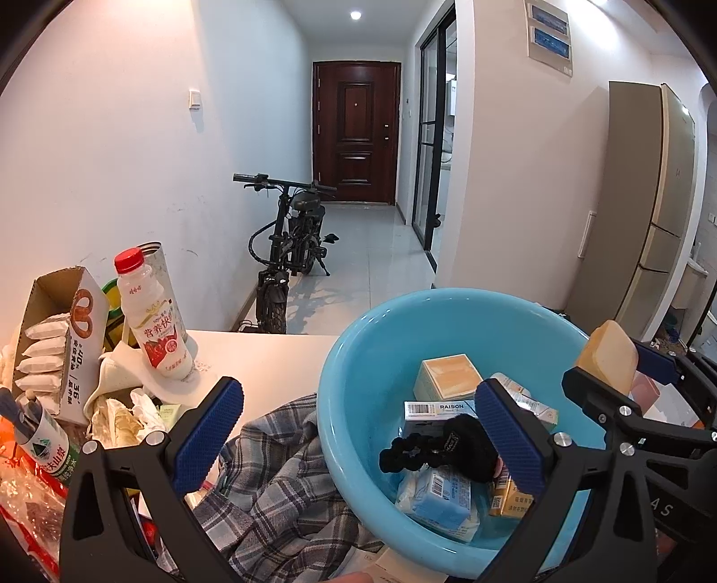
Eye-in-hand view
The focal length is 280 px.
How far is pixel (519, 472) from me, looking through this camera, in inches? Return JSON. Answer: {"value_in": 2.5}
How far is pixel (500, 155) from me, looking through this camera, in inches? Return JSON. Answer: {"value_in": 43.6}
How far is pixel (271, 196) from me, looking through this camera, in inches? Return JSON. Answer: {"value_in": 78.0}
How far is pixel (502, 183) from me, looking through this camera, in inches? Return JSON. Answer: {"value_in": 46.7}
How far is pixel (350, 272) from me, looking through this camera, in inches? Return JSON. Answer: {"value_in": 83.9}
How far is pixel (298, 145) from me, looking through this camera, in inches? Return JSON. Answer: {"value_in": 102.4}
